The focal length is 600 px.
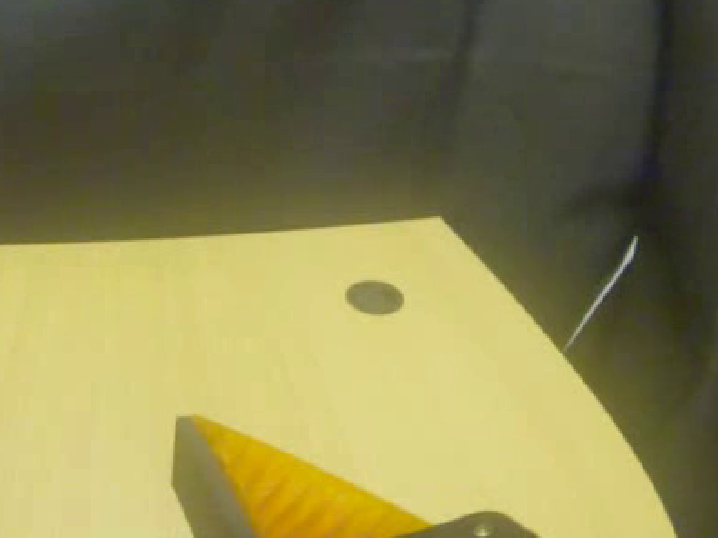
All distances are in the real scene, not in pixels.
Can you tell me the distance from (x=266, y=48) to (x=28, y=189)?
0.306 meters

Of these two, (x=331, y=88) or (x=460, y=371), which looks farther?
(x=331, y=88)

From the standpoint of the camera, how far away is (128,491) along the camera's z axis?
32.9cm

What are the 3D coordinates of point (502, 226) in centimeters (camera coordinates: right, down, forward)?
(18.0, -4.9, 70.1)

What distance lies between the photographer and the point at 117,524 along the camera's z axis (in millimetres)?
305

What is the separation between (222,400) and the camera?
16.45 inches

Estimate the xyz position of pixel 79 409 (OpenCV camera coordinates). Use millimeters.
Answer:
(-189, 121, 375)

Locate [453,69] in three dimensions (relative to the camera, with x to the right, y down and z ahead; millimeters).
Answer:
(115, -220, 581)

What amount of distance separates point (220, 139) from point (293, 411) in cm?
31.3

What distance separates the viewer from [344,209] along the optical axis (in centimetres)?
65.3

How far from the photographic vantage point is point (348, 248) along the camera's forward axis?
0.629 m

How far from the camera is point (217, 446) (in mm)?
139

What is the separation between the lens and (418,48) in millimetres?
557

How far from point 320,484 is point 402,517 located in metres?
0.023

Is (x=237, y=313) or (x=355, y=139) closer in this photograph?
(x=237, y=313)

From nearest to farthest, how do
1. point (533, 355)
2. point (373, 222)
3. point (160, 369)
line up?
point (160, 369)
point (533, 355)
point (373, 222)

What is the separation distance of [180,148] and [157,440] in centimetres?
33.3

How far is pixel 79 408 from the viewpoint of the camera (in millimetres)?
377

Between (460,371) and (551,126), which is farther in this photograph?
(551,126)

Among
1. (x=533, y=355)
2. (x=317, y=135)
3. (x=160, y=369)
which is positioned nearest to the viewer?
(x=160, y=369)

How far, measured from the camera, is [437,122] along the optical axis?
0.615 m

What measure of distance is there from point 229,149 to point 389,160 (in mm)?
177

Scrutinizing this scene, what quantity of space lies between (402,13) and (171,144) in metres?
0.281
